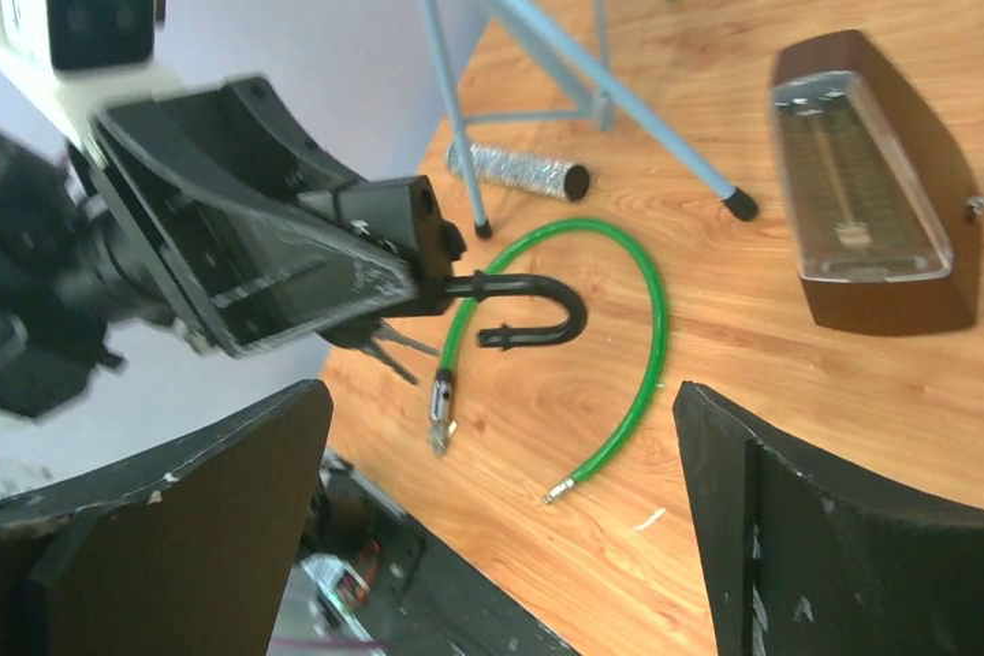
If sunlight bounced off a mirror at the black curved shackle and landed on the metronome, which way in the frame would the reflected light travel, right or left?
right

Suppose the black curved shackle is pushed on its left side, camera view. Does it slide toward the metronome?
yes

